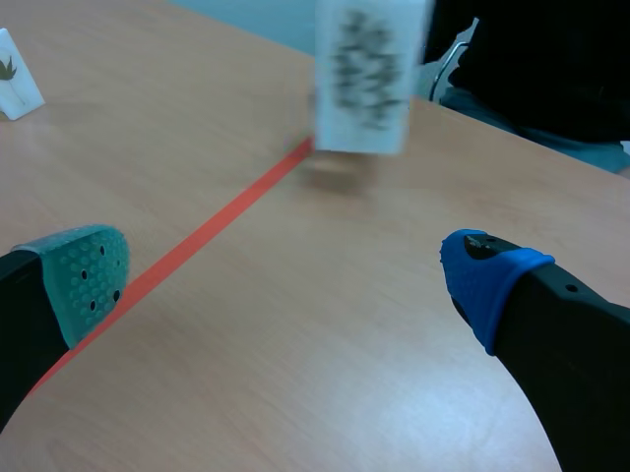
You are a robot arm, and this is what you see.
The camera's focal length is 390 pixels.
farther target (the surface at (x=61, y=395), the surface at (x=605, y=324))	The surface at (x=61, y=395).
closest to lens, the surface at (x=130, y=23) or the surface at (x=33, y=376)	The surface at (x=33, y=376).
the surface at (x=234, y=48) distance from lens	66 cm.
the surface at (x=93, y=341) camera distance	31 cm.
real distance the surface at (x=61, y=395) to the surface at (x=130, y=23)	67 cm.
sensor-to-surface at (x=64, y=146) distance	46 cm.
